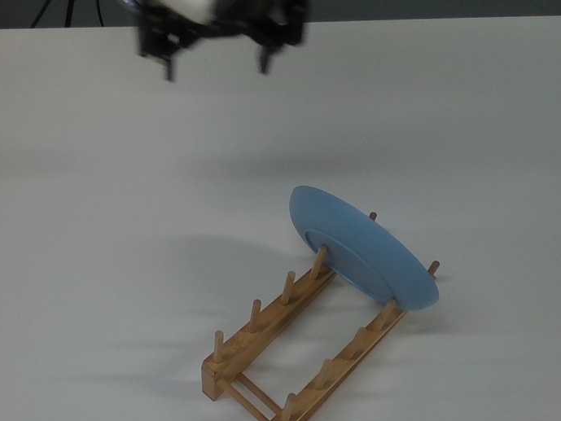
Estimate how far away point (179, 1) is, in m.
0.505
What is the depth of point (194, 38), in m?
0.633
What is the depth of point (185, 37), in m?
0.631
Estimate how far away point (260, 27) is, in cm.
65.1
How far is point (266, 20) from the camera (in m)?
0.656
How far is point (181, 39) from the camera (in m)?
0.635
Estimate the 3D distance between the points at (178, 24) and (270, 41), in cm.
8.5
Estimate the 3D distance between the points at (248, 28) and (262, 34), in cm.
1.9
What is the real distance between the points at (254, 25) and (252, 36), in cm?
1.4
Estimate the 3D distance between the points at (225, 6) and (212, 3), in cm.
6.5
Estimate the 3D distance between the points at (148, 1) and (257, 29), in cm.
9.8
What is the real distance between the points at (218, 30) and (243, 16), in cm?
5.7
